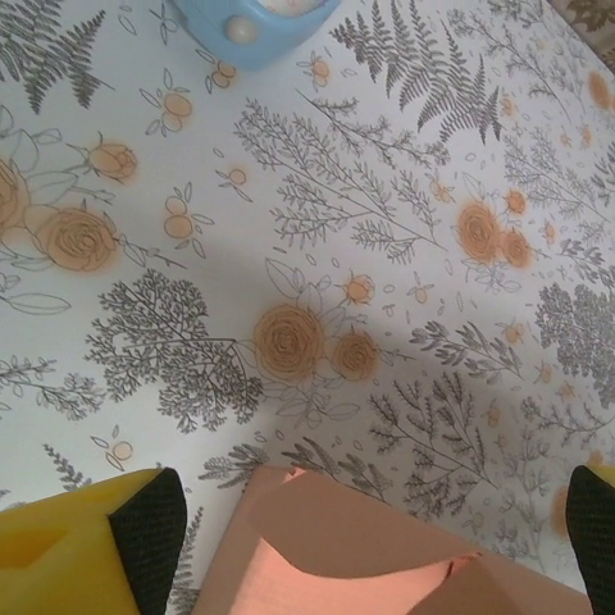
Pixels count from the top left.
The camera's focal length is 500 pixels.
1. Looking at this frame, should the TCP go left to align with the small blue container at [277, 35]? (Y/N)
Y
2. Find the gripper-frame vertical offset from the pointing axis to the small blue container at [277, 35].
8.5cm up
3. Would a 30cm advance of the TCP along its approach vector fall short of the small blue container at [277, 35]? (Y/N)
N
